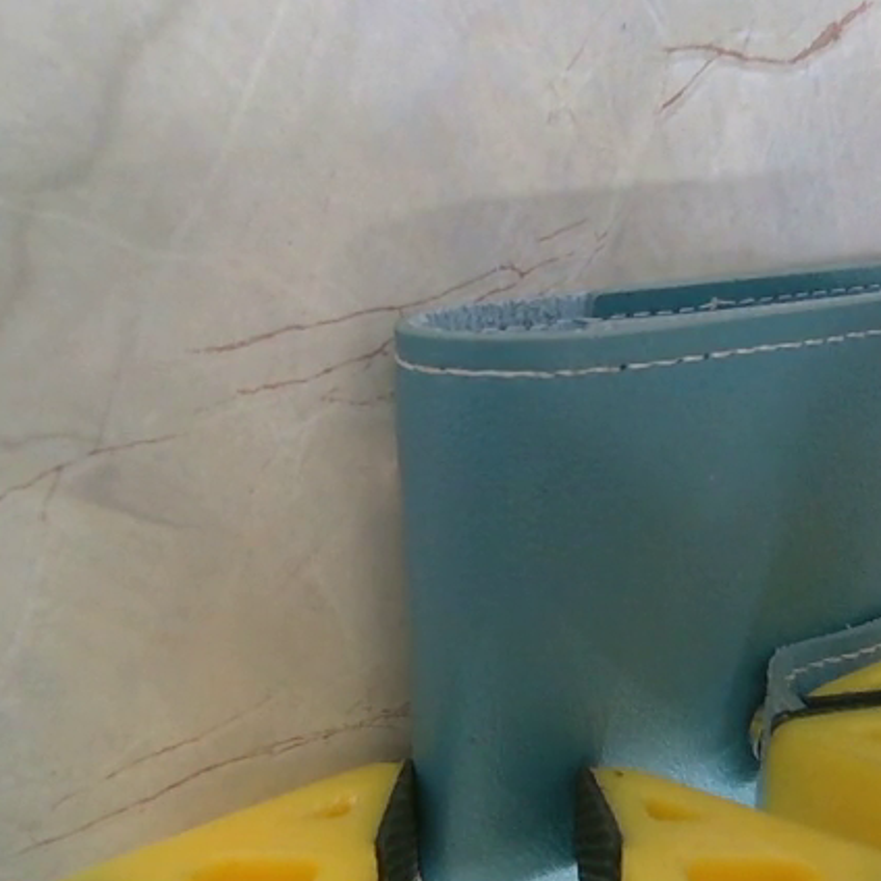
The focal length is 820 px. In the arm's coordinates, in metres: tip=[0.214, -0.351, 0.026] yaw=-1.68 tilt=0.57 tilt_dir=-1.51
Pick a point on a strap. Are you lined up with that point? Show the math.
Strap: at (859, 632)
Spot straight below the gripper: (500, 807)
Gap right in the picture ≈ 0.045 m
Gap up in the picture ≈ 0.015 m
Picture right, in the arm's axes = (cos(yaw), sin(yaw)) = (cos(-1.68), sin(-1.68)) = (-0.109, -0.994)
Picture up, in the arm's axes = (-sin(yaw), cos(yaw)) = (0.994, -0.109)
Move = gap right × picture right + gap up × picture up = 0.045 × (-0.109, -0.994) + 0.015 × (0.994, -0.109) = (0.010, -0.046) m
Goal = tip + move = (0.214, -0.351) + (0.010, -0.046) = (0.224, -0.397) m
Distance to move = √(0.010² + (-0.046)²) = 0.047 m
Lined up (within 0.02 m)? 0.047 ≥ 0.02, so no
